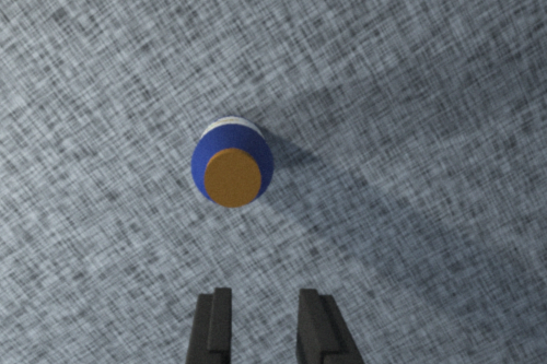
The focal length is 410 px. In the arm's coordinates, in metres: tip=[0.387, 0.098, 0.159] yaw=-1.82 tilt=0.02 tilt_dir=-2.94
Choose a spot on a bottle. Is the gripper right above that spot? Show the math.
Bottle: at (232, 164)
Where the gripper would land: (244, 178)
Gap right in the picture ≈ -0.011 m
Gap up in the picture ≈ 0.034 m
Picture right, in the arm's axes = (cos(yaw), sin(yaw)) = (cos(-1.82), sin(-1.82)) = (-0.247, -0.969)
Picture up, in the arm's axes = (-sin(yaw), cos(yaw)) = (0.969, -0.247)
Move = gap right × picture right + gap up × picture up = -0.011 × (-0.247, -0.969) + 0.034 × (0.969, -0.247) = (0.036, 0.002) m
Goal = tip + move = (0.387, 0.098) + (0.036, 0.002) = (0.423, 0.100) m
Length of the move = √(0.036² + 0.002²) = 0.036 m
Lined up (within 0.02 m)? 0.036 ≥ 0.02, so no
